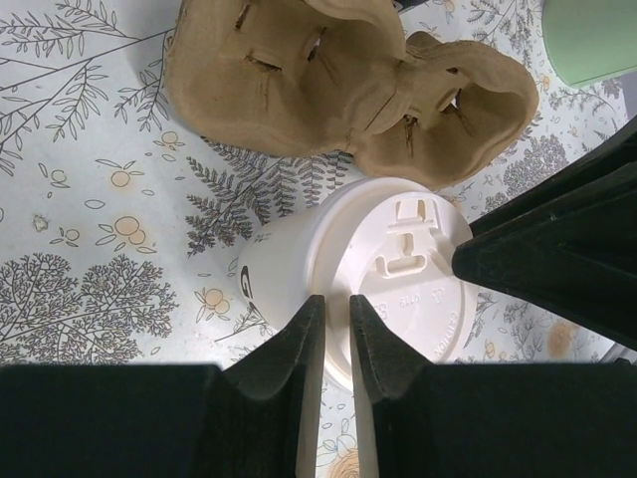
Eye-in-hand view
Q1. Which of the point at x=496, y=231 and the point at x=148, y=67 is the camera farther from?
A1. point at x=148, y=67

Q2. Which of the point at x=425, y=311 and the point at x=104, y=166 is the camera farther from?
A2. point at x=104, y=166

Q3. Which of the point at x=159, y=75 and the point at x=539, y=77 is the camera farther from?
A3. point at x=539, y=77

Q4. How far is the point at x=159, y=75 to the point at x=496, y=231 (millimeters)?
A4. 189

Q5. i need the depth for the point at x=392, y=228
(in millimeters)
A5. 158

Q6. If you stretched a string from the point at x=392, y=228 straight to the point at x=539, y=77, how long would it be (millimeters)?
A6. 342

